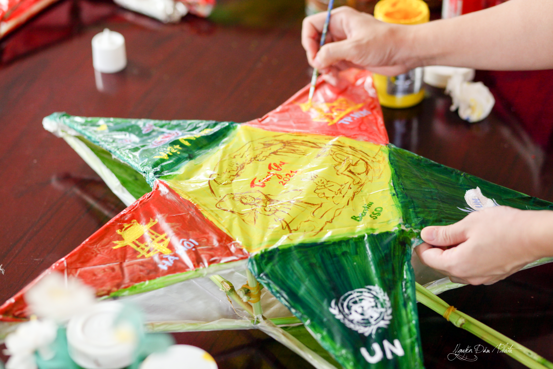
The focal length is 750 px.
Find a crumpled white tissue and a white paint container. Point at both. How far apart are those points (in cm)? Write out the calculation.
Crumpled white tissue: at (470, 98), depth ≈ 85.7 cm
White paint container: at (109, 52), depth ≈ 91.0 cm
Difference in the image plane ≈ 43.0 cm
Depth difference = 91.0 - 85.7 = 5.3 cm
Total distance = √(difference in the image plane² + depth difference²) = √(43.0² + 5.3²) = 43.3 cm
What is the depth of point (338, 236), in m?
0.62
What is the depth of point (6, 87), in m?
0.90
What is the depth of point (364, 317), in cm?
58.2
